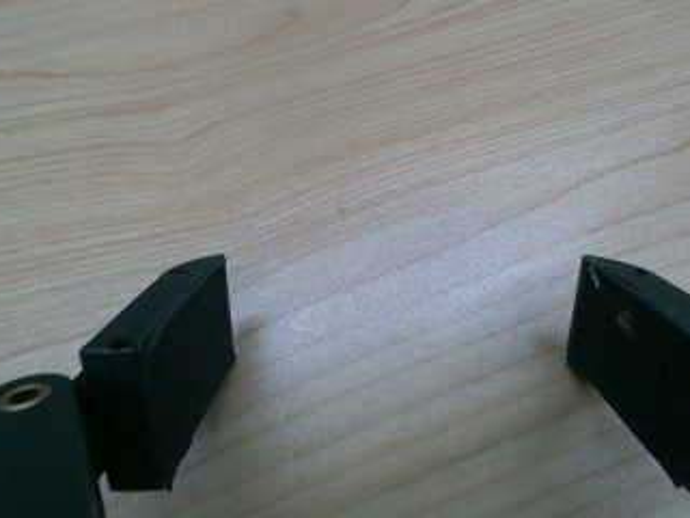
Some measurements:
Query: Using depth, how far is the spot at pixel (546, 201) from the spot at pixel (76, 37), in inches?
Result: 6.3 inches
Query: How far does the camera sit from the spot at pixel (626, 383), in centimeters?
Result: 7.4 centimeters
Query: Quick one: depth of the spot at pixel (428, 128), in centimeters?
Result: 13.5 centimeters
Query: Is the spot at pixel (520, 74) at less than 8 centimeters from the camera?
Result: no
